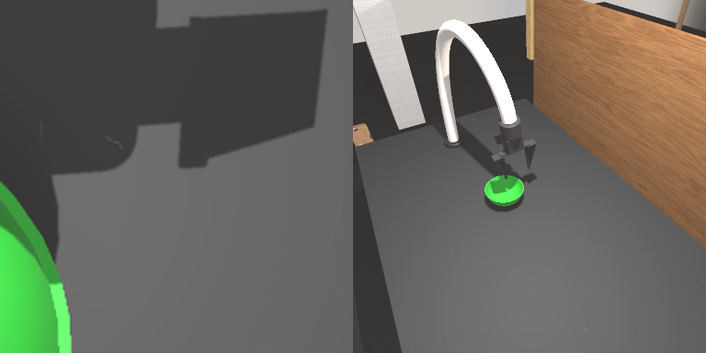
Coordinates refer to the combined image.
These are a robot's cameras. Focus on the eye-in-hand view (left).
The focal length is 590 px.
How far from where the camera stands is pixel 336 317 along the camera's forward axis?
241 millimetres

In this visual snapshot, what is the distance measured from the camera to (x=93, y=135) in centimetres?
19.1

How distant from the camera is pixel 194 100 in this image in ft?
0.65

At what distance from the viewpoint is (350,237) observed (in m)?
0.23
